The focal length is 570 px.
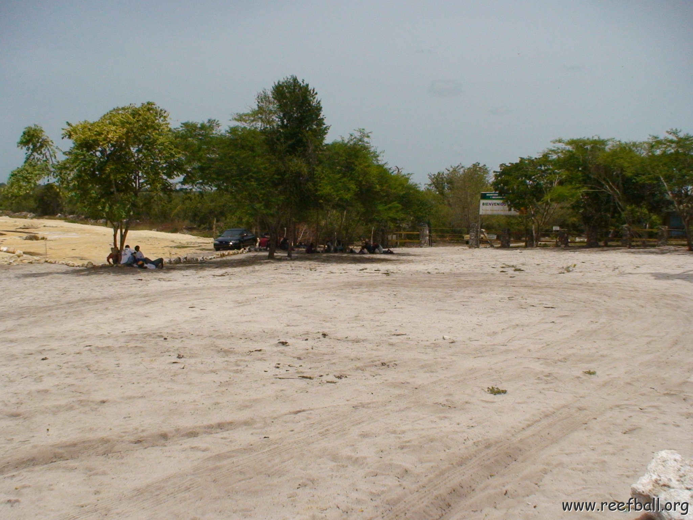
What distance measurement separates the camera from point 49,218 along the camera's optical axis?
51.9 meters

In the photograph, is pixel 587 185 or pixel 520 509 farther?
pixel 587 185

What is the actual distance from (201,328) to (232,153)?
14.0 m

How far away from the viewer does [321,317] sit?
34.1 feet

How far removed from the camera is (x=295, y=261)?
2436cm

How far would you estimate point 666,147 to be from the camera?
29422 millimetres

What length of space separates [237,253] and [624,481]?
28233mm

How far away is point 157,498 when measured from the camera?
4.16 metres

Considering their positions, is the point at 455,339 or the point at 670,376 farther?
the point at 455,339

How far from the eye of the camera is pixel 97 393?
6.21 metres

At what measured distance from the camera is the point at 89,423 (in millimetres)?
5430

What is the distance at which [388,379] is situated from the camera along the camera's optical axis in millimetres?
6855

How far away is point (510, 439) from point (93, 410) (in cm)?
407

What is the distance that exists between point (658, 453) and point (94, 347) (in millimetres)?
7146

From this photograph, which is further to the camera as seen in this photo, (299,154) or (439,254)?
(439,254)

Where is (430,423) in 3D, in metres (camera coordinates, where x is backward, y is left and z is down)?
(-5.48, -0.81, 1.57)

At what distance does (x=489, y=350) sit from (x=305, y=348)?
8.64ft

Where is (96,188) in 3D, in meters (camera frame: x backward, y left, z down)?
(-18.56, 8.16, -2.32)

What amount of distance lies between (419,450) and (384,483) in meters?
0.63

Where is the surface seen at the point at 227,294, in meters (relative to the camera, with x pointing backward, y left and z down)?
(-13.27, 2.77, 0.79)

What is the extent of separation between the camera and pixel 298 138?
26.0 meters

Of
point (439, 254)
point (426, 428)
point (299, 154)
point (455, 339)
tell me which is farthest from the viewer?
point (439, 254)

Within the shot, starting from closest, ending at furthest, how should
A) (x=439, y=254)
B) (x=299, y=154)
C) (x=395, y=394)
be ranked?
(x=395, y=394) → (x=299, y=154) → (x=439, y=254)
